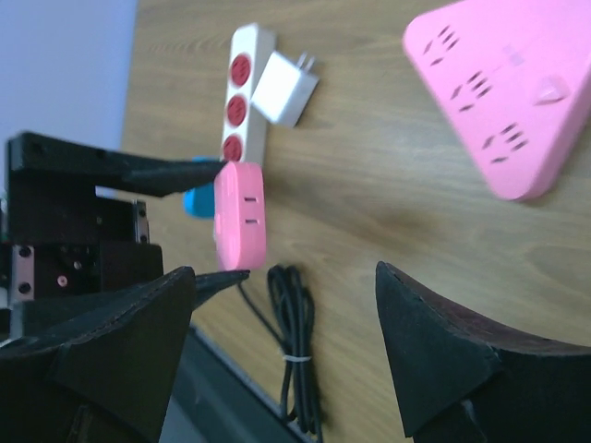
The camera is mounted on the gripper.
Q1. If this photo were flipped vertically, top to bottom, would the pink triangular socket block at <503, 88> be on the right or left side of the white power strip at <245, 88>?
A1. right

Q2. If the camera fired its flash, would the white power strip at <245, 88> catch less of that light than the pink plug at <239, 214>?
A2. yes

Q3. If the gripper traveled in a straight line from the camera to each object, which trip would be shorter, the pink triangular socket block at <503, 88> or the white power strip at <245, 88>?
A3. the pink triangular socket block

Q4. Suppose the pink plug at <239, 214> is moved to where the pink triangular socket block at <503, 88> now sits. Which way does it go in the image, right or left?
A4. right

